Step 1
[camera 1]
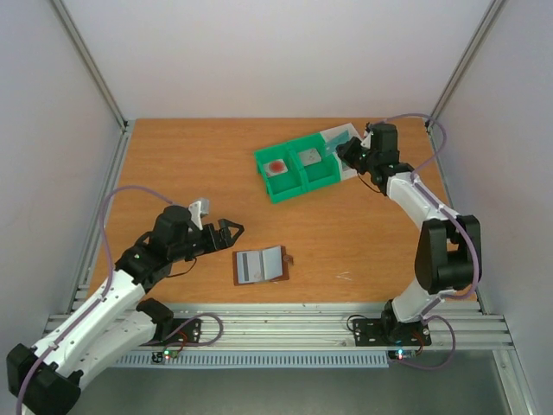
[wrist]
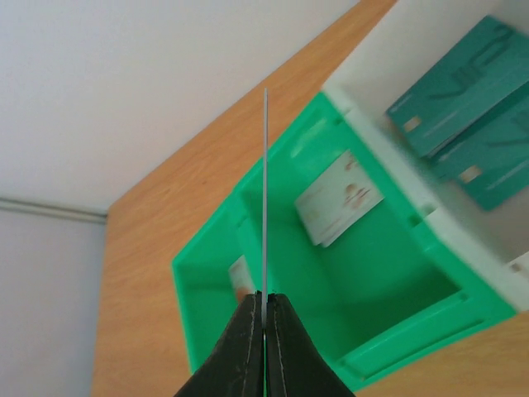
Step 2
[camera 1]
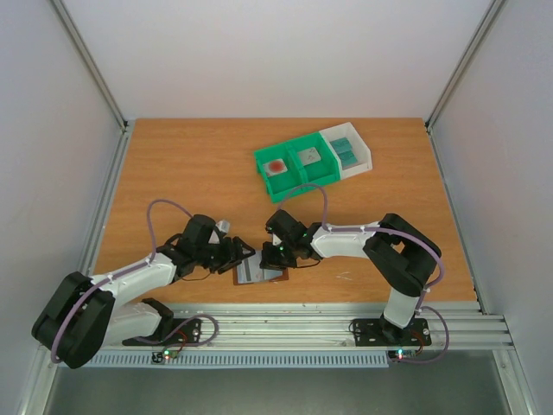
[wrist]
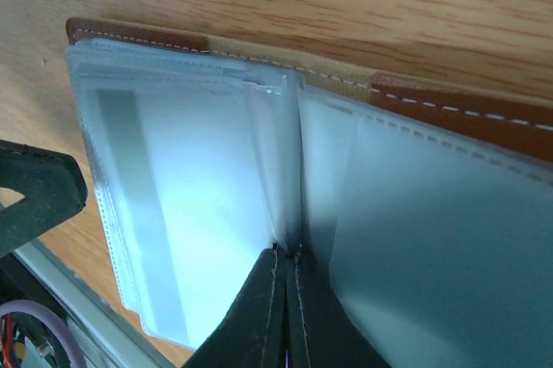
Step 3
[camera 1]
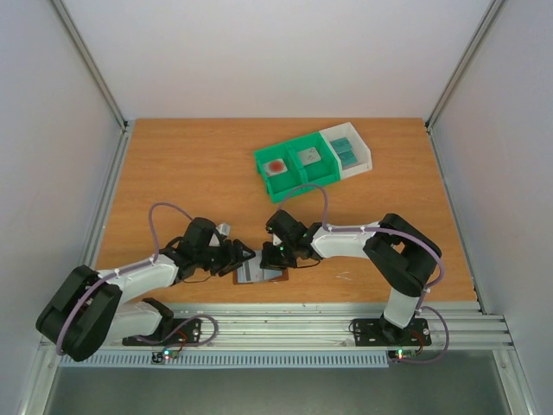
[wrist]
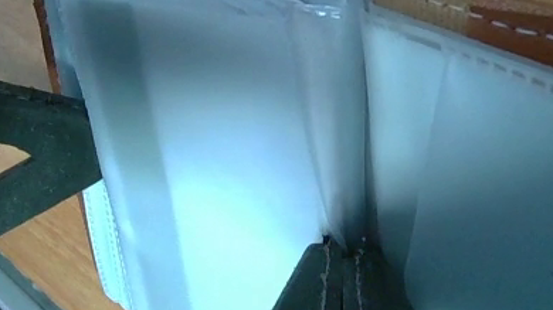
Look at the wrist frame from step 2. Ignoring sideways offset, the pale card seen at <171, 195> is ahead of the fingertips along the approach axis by 12 millimeters.
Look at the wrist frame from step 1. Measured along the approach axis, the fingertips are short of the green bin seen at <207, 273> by 216 millimeters.
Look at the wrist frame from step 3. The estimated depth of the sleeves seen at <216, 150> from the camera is 94 millimeters.
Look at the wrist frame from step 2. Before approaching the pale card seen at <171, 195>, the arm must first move 31 millimeters left and 14 millimeters up.
